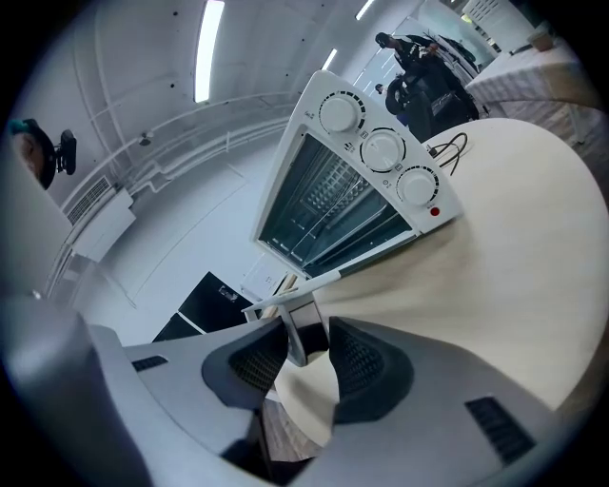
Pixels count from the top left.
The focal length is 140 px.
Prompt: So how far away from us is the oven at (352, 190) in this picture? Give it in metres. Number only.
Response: 0.440

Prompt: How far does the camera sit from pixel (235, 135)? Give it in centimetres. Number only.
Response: 227.4

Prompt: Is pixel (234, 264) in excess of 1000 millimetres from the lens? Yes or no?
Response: yes

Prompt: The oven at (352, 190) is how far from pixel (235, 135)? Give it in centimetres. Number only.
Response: 312.2

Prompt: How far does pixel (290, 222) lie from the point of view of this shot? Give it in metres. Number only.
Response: 0.497

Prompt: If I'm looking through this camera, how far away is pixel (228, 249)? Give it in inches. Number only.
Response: 80.3

